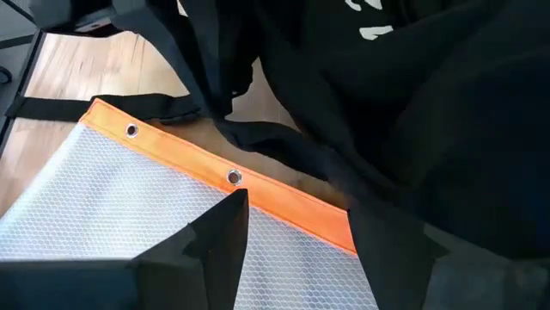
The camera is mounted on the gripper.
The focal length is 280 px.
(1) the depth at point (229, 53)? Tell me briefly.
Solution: Depth: 177 mm.
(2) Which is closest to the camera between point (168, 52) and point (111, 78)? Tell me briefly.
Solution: Point (168, 52) is closer to the camera.
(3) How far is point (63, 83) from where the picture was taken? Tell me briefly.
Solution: Estimated at 310 mm.
